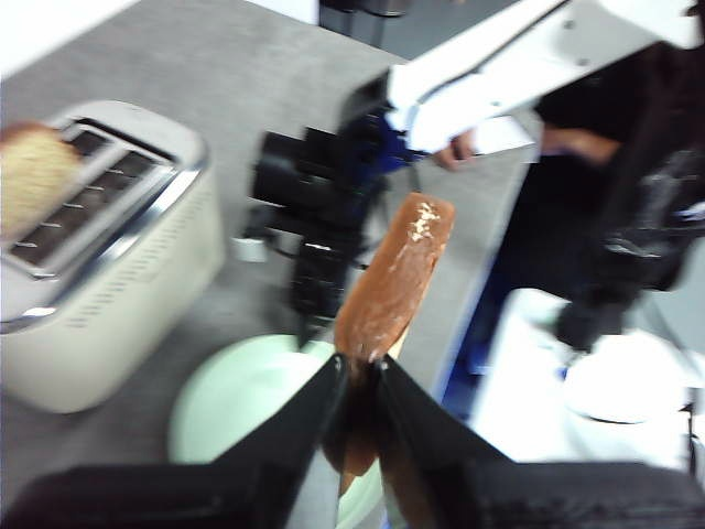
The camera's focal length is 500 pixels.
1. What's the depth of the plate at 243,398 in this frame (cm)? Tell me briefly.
49.9 cm or so.
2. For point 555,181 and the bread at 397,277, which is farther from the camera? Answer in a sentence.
Point 555,181 sits farther back.
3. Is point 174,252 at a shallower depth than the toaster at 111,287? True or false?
False
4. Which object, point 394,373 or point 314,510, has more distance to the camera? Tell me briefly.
Point 394,373, I'd say.
